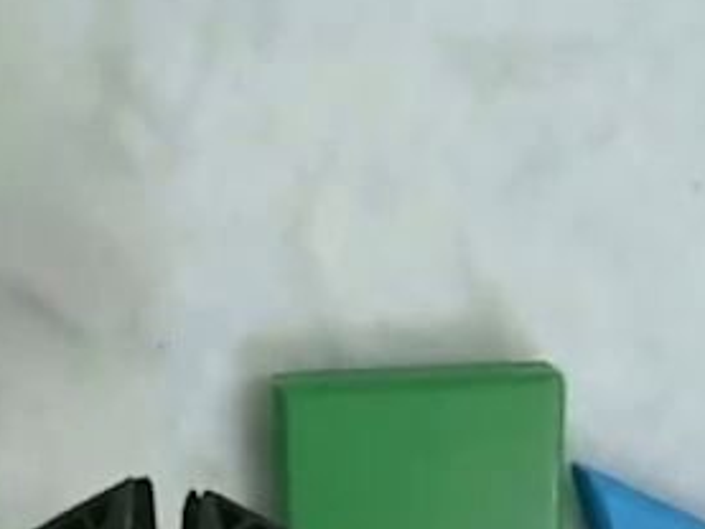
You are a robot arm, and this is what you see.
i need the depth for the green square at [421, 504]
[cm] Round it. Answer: about 14cm
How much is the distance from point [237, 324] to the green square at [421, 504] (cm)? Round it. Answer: about 3cm
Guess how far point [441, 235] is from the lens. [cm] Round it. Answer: about 15cm
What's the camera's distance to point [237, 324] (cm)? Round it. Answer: about 15cm
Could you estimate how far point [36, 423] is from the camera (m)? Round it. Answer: about 0.15m
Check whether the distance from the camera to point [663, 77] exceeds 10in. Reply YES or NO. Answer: NO
